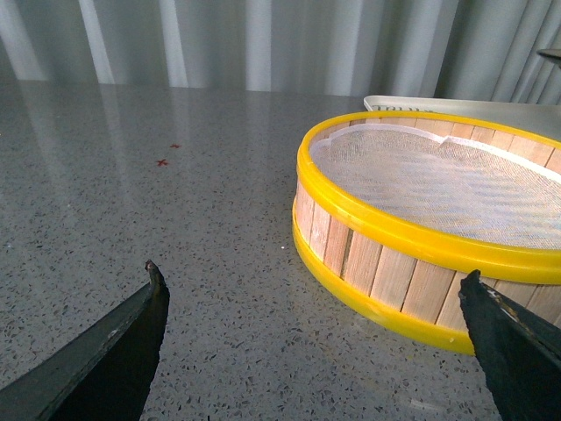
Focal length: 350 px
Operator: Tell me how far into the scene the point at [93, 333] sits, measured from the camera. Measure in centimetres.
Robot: 7.4
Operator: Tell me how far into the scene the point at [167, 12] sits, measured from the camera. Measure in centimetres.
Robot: 60.3
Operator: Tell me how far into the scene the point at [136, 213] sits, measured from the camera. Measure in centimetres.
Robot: 28.8
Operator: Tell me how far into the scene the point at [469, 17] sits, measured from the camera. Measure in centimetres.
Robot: 62.5
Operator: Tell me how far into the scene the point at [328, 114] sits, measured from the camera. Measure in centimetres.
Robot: 57.1
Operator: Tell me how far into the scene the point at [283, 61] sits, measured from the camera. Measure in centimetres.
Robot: 66.0
